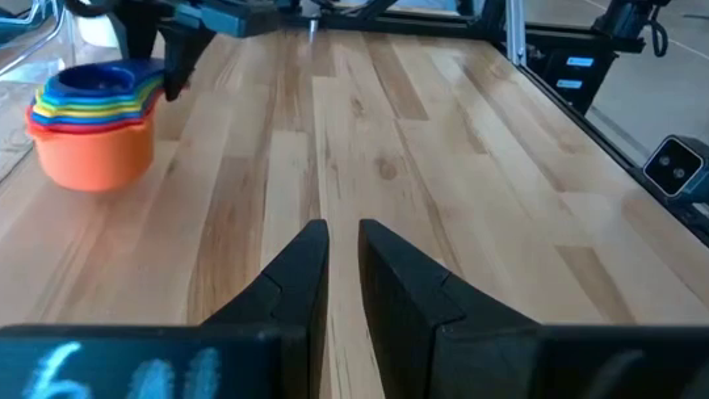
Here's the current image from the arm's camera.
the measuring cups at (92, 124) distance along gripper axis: 174 millimeters
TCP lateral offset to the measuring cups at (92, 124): 153 millimeters to the left
